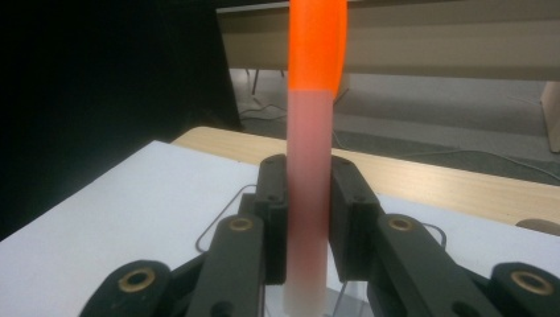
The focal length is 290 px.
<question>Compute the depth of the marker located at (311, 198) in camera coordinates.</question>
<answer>I'd say 88 mm.</answer>
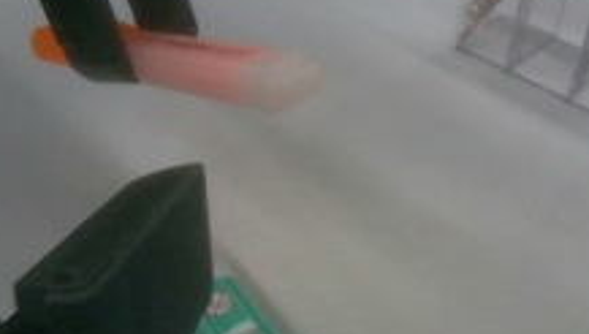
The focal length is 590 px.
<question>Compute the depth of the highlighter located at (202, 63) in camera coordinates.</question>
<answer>I'd say 190 mm.</answer>
